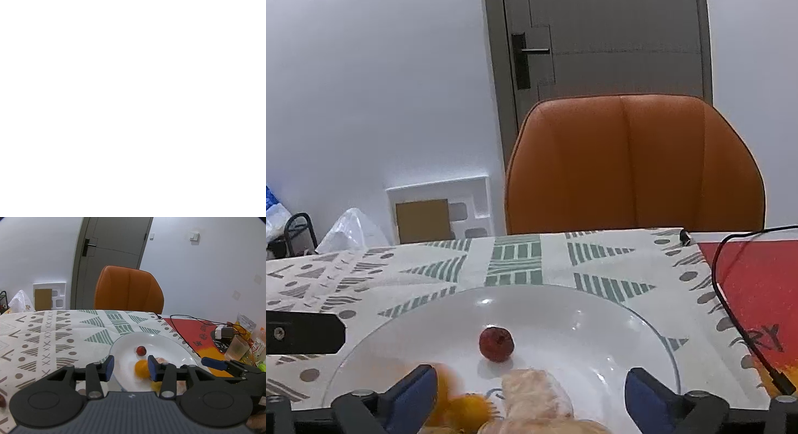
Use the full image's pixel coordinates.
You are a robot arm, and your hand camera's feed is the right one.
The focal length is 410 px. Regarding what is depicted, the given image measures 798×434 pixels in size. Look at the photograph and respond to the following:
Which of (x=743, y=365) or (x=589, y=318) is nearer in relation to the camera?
(x=743, y=365)

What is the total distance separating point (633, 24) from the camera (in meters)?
1.47

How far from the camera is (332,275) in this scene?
0.46m

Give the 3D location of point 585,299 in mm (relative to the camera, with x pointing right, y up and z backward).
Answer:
(37, -57, -276)

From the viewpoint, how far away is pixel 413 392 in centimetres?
10.4

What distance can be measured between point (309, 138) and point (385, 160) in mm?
418

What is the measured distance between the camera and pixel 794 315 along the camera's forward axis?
292 mm

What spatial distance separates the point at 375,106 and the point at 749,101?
1.47m

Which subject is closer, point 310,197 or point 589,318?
point 589,318

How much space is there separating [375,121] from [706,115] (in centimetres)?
139.9

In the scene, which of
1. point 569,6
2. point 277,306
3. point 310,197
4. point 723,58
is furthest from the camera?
point 310,197

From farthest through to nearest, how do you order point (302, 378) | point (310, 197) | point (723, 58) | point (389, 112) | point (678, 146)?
point (310, 197) > point (389, 112) > point (723, 58) > point (678, 146) > point (302, 378)

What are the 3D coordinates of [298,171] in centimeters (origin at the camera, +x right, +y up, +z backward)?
(-111.9, 25.2, -173.4)

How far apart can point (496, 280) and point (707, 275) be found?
7.92 inches

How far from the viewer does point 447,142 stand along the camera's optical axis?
1.67 metres

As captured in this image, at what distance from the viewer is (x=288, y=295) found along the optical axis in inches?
16.29

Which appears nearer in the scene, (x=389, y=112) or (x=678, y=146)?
(x=678, y=146)

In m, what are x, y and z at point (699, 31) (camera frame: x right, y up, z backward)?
(0.676, 0.780, -1.453)

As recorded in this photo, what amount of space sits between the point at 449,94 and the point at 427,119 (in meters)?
0.14

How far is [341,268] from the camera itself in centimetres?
46.7

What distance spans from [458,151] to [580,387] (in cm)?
153.1

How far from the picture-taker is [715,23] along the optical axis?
136.0 cm

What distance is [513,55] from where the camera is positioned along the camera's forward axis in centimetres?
154.2
